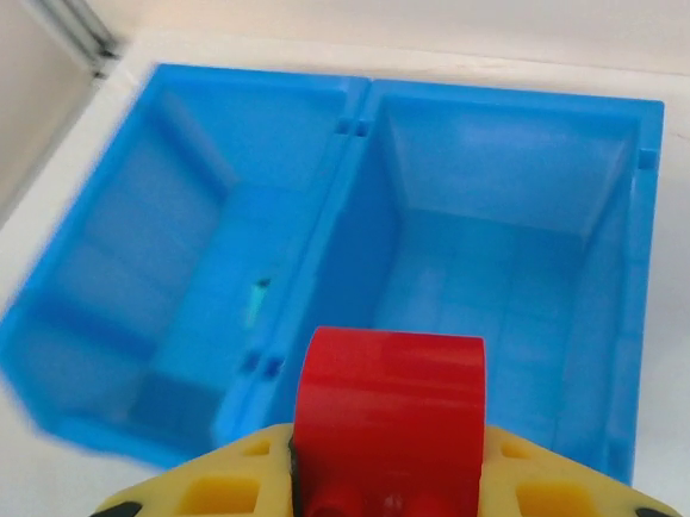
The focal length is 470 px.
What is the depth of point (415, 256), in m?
0.337
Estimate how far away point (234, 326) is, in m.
0.338
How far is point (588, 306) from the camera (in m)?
0.269
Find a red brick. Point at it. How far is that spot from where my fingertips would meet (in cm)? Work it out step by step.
Where the fingertips would meet: pixel (385, 453), depth ~ 9.4 cm
Red brick: pixel (392, 406), depth ~ 7.0 cm
Forward = object depth - fingertip depth = 7.0 - 9.4 = -2.4 cm
Right of the fingertips ~ 0.1 cm
Down from the fingertips ~ -1.5 cm
Straight-line distance = sqrt(forward**2 + right**2 + down**2) = sqrt((-2.4)**2 + 0.1**2 + (-1.5)**2) = 2.8 cm
